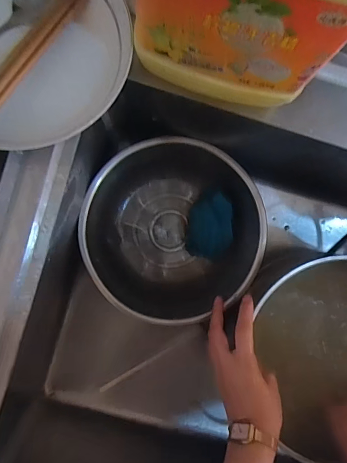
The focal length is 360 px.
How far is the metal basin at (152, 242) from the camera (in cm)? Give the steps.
Edge pixels: (77, 230), (267, 230)
Actual size ≈ 27.0 cm
Apparent size = 267 - 77 = 190 px
Depth = focal length · actual size / apparent size = 360 · 27.0 / 190 = 51.2 cm
